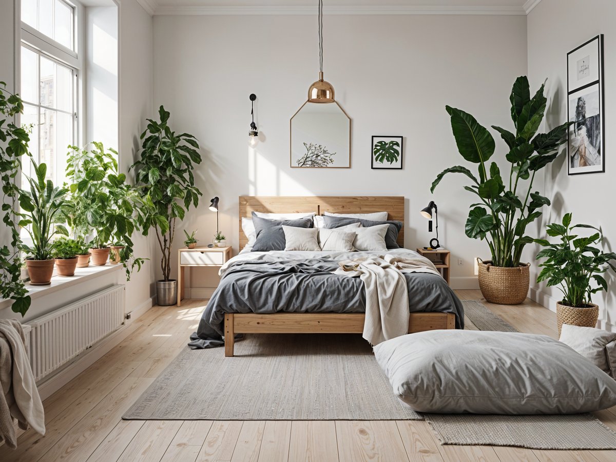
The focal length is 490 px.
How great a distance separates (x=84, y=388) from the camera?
9.85 feet

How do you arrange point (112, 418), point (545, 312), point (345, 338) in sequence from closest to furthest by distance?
point (112, 418) → point (345, 338) → point (545, 312)

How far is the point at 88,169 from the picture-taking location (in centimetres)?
370

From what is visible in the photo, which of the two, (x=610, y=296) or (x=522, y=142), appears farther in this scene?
(x=522, y=142)

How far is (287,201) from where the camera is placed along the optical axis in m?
5.63

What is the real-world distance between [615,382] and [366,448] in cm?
135

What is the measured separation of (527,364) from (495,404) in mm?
280

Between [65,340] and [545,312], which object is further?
[545,312]

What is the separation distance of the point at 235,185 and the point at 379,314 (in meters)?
2.78

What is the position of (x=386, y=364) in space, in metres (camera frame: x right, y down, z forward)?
(0.46, 0.77, 2.88)

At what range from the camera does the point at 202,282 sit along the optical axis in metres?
5.68

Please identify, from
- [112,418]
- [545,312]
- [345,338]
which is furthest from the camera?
[545,312]

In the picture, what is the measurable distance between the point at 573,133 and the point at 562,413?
3.03 m

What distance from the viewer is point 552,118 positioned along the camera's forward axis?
504cm

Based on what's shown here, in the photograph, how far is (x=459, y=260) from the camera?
575 cm

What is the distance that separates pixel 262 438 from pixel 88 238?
8.48ft

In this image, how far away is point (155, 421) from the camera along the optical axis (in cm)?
254

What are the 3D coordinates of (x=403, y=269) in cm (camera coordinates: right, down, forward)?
(74, 30, 384)

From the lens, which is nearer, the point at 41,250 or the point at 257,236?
the point at 41,250

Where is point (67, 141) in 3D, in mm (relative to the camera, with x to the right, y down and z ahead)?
(-2000, -740, 4109)

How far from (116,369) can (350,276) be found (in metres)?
1.74

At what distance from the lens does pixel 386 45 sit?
220 inches

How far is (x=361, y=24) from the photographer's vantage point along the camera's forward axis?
219 inches
